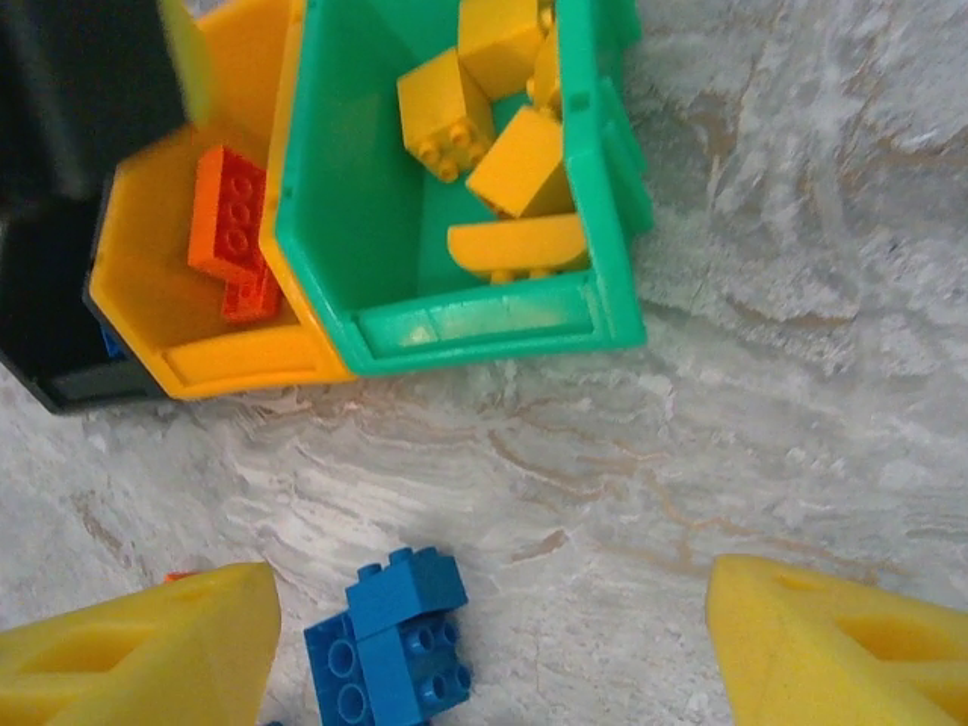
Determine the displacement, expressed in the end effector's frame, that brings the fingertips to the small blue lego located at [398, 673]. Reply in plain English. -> The gripper should go 3.1 centimeters left, 11.1 centimeters down and 6.8 centimeters forward.
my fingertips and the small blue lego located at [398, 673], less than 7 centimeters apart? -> nope
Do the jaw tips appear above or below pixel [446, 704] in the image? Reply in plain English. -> The jaw tips appear above pixel [446, 704] in the image.
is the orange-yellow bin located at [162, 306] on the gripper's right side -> nope
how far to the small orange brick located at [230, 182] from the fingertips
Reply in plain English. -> Around 27.4 centimeters, I'd say.
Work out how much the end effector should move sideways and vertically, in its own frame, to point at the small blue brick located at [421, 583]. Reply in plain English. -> Shift 2.4 centimeters left and 9.0 centimeters down.
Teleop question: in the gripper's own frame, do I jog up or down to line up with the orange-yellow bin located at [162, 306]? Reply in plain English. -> The gripper should go down.
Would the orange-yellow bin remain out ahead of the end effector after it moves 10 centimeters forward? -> yep
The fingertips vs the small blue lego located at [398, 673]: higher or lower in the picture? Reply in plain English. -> The fingertips are higher in the picture.
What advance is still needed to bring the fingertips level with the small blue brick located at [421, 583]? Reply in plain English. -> Close to 8.9 centimeters.
